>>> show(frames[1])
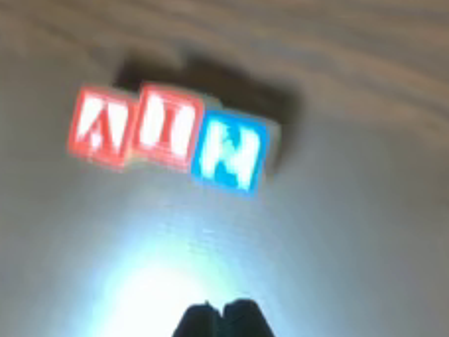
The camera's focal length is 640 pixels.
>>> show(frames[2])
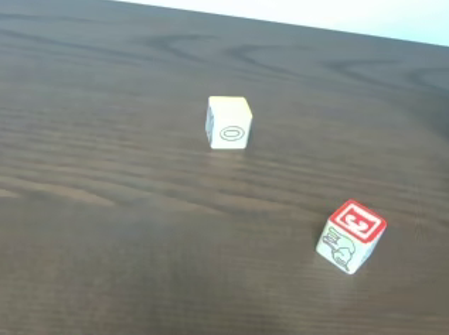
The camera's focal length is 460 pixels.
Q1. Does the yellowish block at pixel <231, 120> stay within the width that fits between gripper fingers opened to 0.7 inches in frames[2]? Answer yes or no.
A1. No

